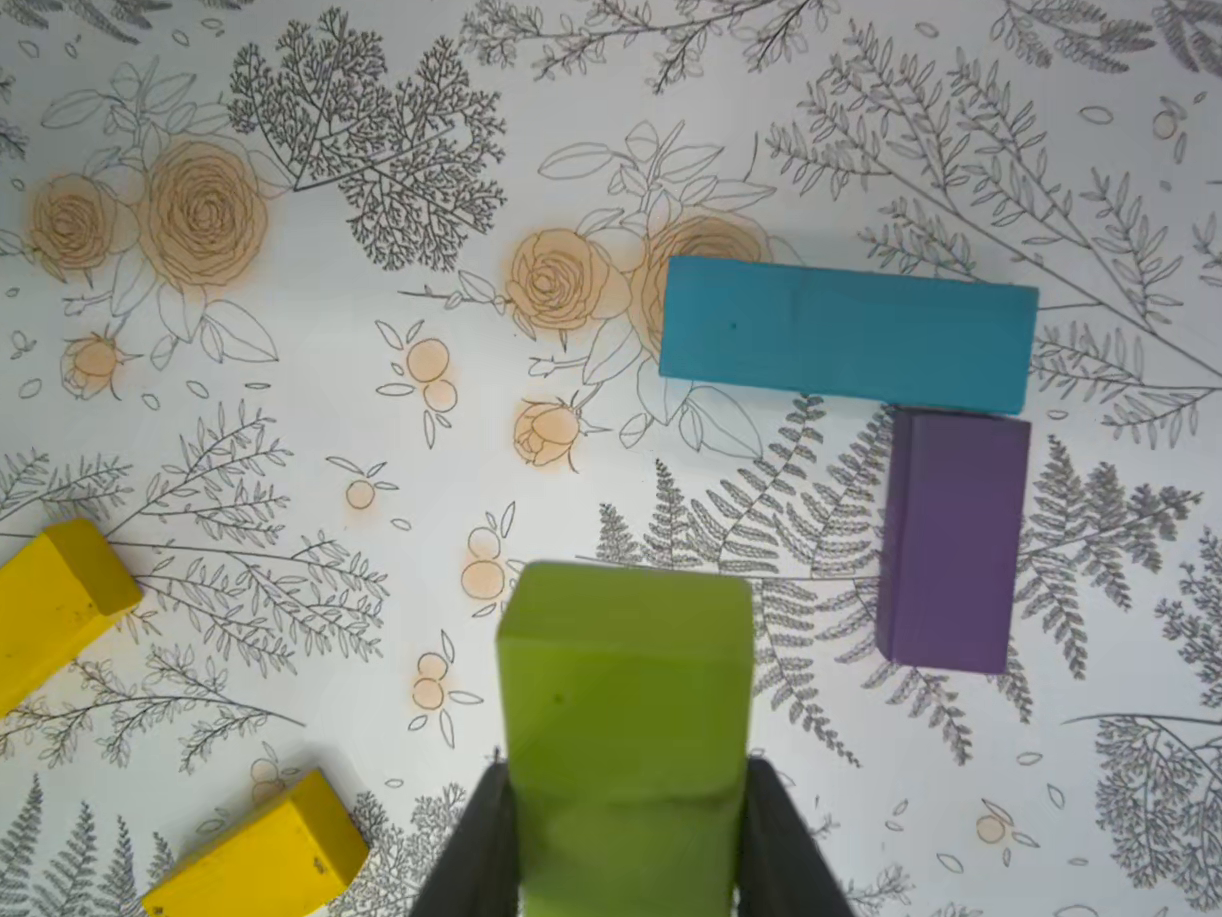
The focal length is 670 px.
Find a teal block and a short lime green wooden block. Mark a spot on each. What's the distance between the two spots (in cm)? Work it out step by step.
Teal block: at (911, 341), depth ≈ 16.5 cm
Short lime green wooden block: at (624, 645), depth ≈ 8.0 cm
Gap across the image ≈ 8.3 cm
Depth gap = 16.5 - 8.0 = 8.5 cm
Total distance = sqrt(gap across the image^2 + depth gap^2) = sqrt(8.3^2 + 8.5^2) = 11.9 cm
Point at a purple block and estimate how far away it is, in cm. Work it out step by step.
Pixel: (958, 474)
Opposite edges: (939, 667), (963, 414)
Size in the image = sqrt((963 - 939)^2 + (667 - 414)^2) = 254 px
Physical size ≈ 5.9 cm
Distance = focal length * physical size / size in the image = 670 * 5.9 / 254 = 15.6 cm
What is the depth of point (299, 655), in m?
0.202
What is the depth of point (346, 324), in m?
0.193
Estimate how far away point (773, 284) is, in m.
0.167
